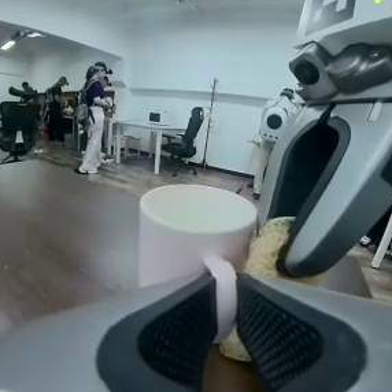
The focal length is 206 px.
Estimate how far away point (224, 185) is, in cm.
309.6
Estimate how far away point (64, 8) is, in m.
2.41
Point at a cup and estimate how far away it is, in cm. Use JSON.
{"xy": [193, 236], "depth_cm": 10.1}
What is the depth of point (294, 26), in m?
2.88
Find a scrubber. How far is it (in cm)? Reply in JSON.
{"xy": [271, 247], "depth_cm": 9.7}
